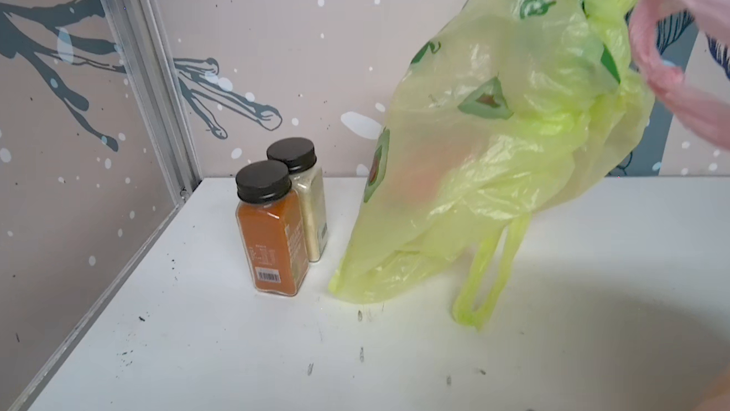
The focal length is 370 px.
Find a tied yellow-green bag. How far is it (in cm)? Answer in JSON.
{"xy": [504, 138], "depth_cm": 23.2}
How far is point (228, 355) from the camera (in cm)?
29.2
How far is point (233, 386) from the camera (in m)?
0.271
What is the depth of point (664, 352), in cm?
26.1
